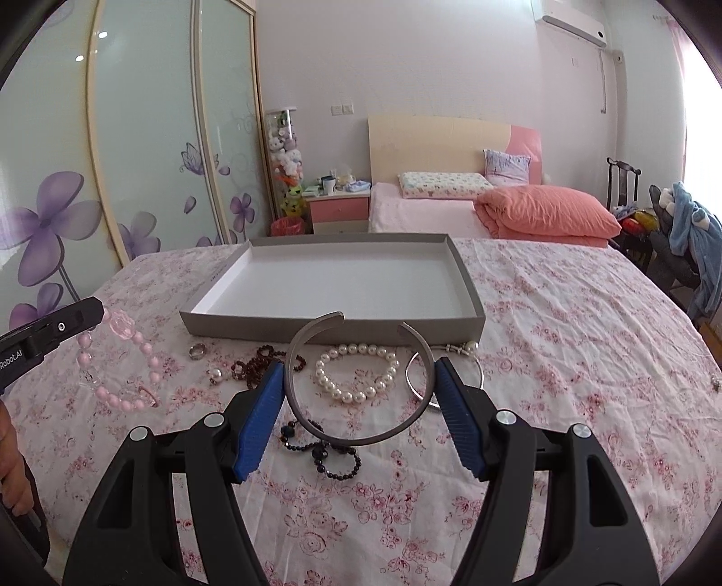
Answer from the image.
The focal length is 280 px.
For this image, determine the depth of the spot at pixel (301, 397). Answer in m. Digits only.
0.22
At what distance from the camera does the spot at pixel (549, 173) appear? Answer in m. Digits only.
1.94
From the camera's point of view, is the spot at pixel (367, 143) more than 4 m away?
nope
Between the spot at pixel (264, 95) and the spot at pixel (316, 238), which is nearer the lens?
spot at pixel (316, 238)
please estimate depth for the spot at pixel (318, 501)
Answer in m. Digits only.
0.14
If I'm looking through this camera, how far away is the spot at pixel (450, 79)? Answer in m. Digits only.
1.64
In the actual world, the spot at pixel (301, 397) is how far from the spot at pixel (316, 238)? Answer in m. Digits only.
0.27
